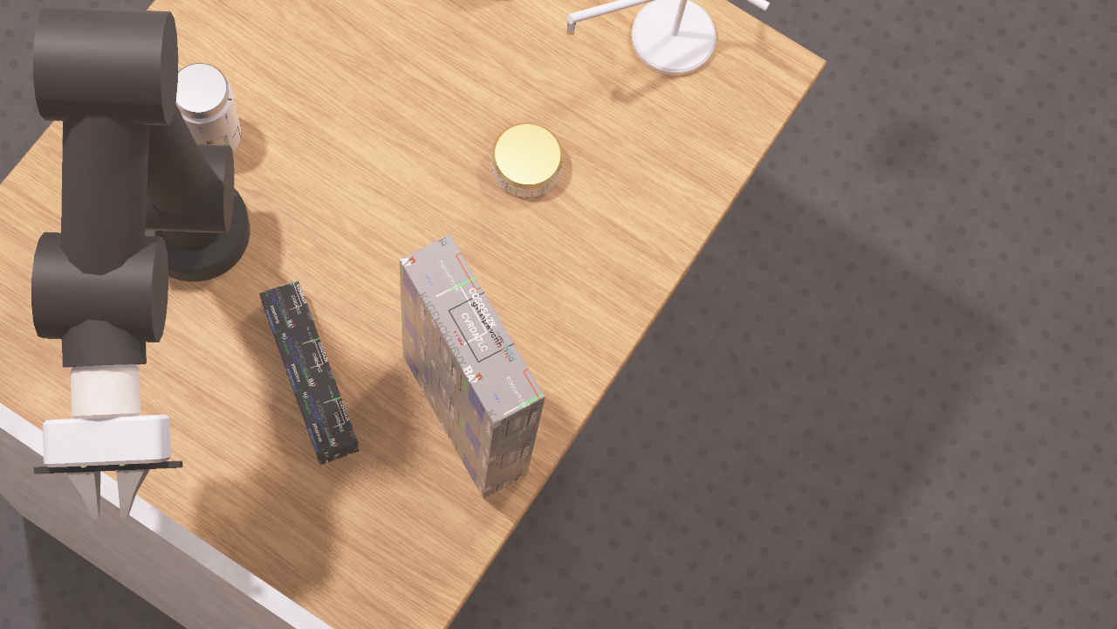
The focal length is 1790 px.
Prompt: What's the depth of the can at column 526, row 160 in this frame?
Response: 2.10 m or so.

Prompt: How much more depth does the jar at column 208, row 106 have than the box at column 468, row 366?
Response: About 0.27 m.

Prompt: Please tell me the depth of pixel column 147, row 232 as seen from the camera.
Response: Maybe 2.04 m.

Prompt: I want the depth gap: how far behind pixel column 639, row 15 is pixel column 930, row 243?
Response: 0.92 m farther.

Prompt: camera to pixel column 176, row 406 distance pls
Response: Somewhere near 2.01 m.

